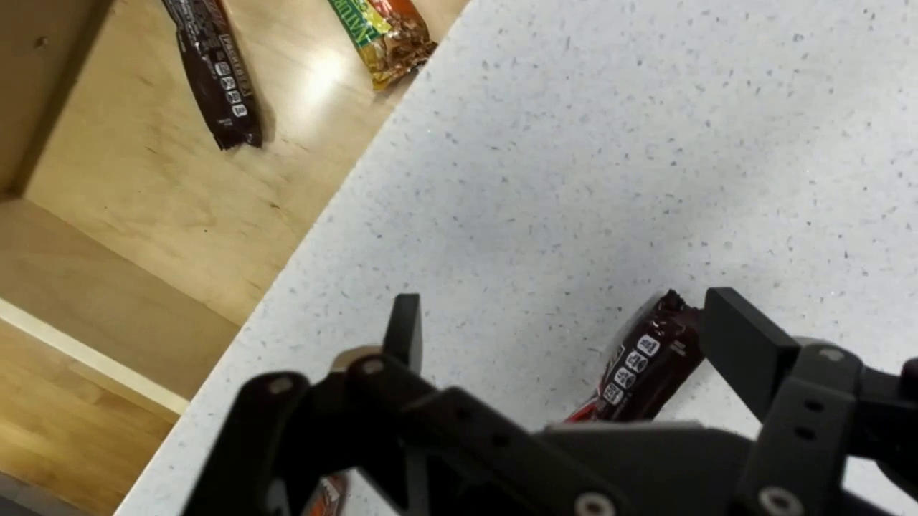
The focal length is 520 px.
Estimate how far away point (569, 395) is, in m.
0.25
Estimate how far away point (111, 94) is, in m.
0.35
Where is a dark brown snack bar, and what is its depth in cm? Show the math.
Location: (211, 59)
Endpoints: (188, 81), (243, 62)
Size in pixels = sqrt((243 - 188)^2 + (81 - 62)^2) = 58 px
Actual size: about 3.4 cm
Depth = focal length * actual size / size in pixels = 520 * 3.4 / 58 = 30.5 cm
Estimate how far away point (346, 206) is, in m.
0.22
